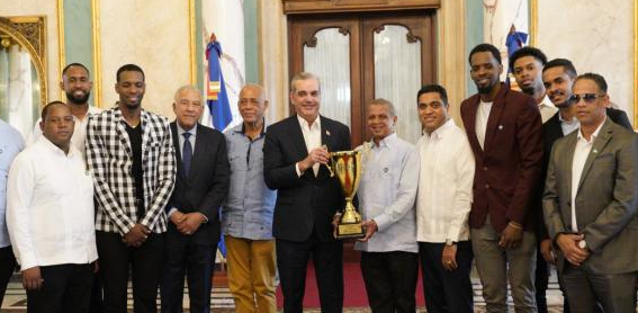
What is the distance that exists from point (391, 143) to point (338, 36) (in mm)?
4161

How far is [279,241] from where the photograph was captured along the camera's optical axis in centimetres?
411

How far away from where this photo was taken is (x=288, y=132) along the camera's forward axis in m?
4.11

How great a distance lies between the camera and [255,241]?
14.1ft

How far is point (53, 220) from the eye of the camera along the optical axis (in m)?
3.68

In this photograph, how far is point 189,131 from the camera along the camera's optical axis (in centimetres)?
415

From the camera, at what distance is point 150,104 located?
780 centimetres

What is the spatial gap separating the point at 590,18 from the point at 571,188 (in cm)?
455

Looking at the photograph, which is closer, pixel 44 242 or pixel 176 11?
pixel 44 242

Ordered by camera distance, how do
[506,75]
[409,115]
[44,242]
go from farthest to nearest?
1. [409,115]
2. [506,75]
3. [44,242]

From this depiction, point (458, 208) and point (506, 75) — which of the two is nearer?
point (458, 208)

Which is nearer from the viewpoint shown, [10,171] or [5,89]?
[10,171]

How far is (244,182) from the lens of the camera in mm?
4288

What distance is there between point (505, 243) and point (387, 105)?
962 millimetres

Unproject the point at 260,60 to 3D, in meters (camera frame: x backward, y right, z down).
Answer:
(-7.74, -0.61, -1.00)

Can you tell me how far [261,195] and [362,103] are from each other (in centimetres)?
398

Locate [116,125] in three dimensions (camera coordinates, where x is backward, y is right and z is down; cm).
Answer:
(-391, -106, -16)

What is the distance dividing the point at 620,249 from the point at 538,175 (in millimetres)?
531

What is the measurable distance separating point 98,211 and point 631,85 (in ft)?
18.6

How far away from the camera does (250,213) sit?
4.26 metres

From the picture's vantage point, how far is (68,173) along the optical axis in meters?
3.75

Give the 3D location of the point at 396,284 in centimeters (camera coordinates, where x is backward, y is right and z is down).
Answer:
(-406, 42, 69)

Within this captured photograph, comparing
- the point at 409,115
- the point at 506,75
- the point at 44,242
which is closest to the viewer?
the point at 44,242
